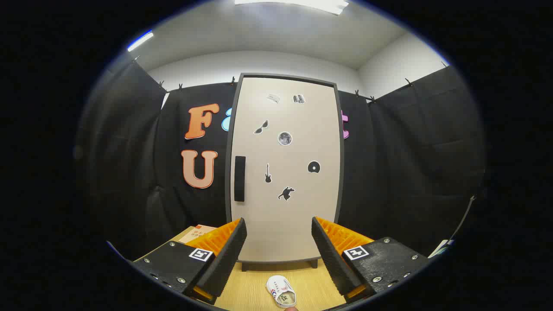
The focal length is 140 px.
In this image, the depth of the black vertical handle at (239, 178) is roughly 13 inches.
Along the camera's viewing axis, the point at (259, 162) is 13 inches out.
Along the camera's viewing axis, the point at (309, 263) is 18 inches out.
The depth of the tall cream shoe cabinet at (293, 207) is 13 inches.
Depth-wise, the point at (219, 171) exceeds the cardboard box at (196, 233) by 14 inches.
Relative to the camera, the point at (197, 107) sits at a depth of 35 inches.
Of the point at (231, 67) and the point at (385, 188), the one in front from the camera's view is the point at (385, 188).
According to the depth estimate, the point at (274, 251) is 13 inches from the camera.
